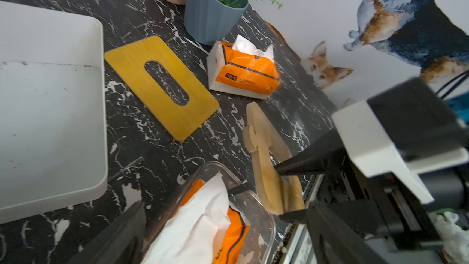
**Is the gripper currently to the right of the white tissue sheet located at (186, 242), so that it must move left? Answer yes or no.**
Yes.

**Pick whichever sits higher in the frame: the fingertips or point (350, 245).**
The fingertips.

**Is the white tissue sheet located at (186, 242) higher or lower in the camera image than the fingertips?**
Lower.

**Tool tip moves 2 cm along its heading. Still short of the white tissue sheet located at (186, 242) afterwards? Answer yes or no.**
Yes.

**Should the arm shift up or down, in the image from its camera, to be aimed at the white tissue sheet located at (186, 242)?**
Down.

